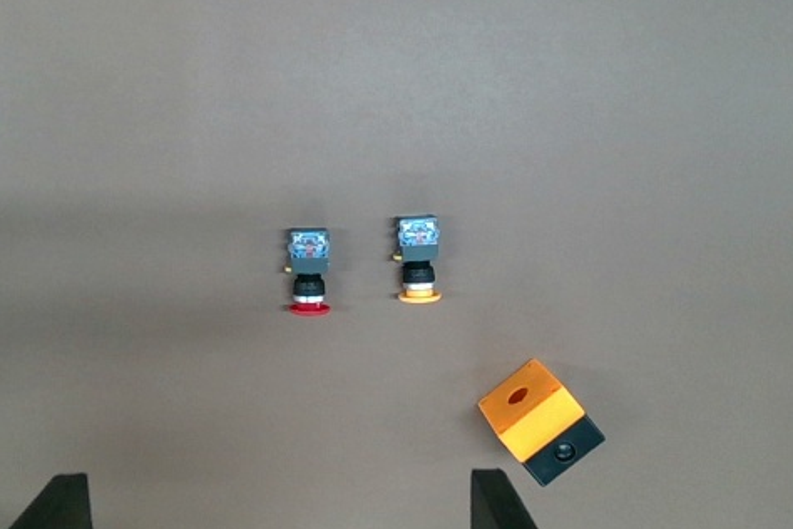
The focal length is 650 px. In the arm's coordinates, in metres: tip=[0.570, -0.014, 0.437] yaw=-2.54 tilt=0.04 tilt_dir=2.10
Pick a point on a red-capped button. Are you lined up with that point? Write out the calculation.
Red-capped button: at (312, 270)
Where the gripper would land: (308, 244)
Error right in the image ≈ 0.004 m
Error up in the image ≈ -0.023 m
Image right, in the arm's axes = (cos(yaw), sin(yaw)) = (cos(-2.54), sin(-2.54)) = (-0.824, -0.566)
Image up, in the arm's axes = (-sin(yaw), cos(yaw)) = (0.566, -0.824)
Move = error right × image right + error up × image up = 0.004 × (-0.824, -0.566) + (-0.023) × (0.566, -0.824) = (-0.016, 0.017) m
Target = tip + move = (0.570, -0.014) + (-0.016, 0.017) = (0.554, 0.003) m
Length of the move = √((-0.016)² + 0.017²) = 0.023 m
Lined up (within 0.02 m)? 0.023 ≥ 0.02, so no
